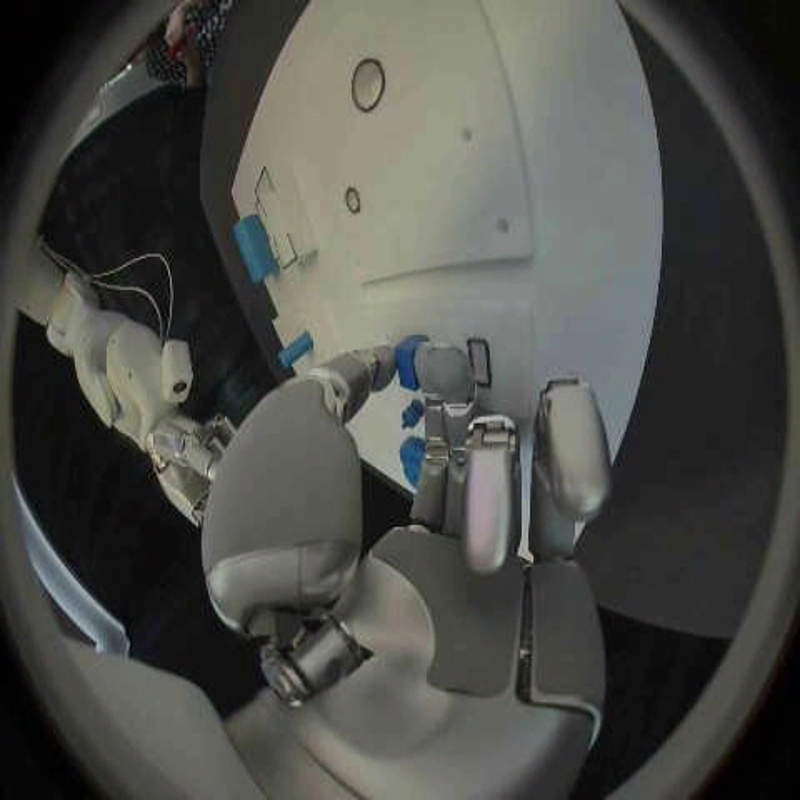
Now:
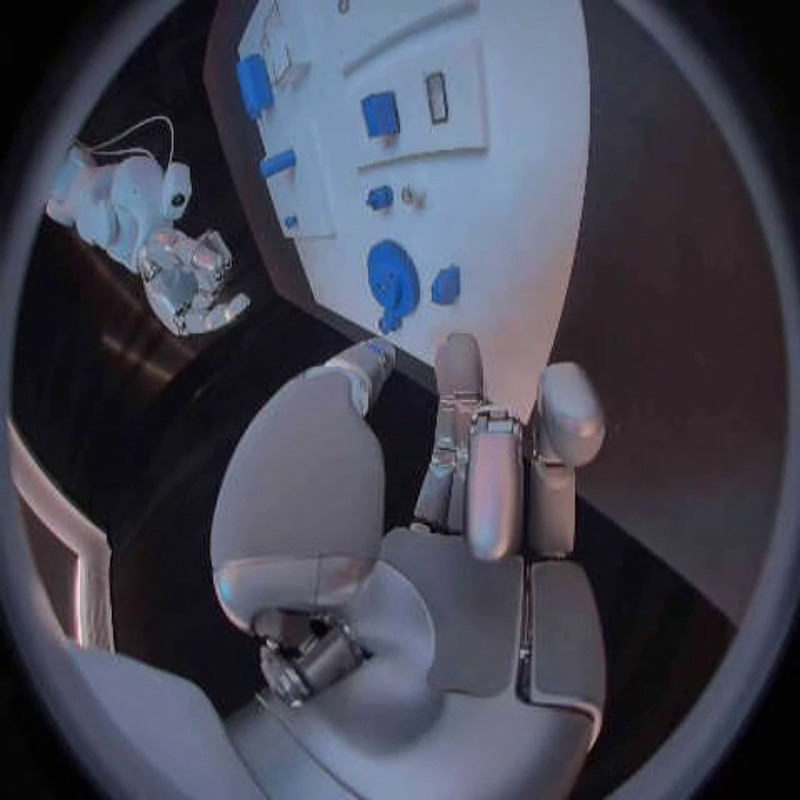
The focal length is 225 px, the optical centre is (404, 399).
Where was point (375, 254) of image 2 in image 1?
[410, 453]
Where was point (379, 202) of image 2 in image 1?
[413, 422]
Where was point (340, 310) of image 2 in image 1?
[367, 460]
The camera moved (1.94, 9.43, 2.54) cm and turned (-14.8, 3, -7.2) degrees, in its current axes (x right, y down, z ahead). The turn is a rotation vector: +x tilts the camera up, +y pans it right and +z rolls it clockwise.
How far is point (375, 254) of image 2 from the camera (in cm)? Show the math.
Match in image 1: (410, 453)
Lens distortion: too large to triangulate
Estimated depth ≈ 19.3 cm
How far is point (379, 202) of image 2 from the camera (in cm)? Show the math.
Match in image 1: (413, 422)
Lens distortion: too large to triangulate
Estimated depth ≈ 15.2 cm
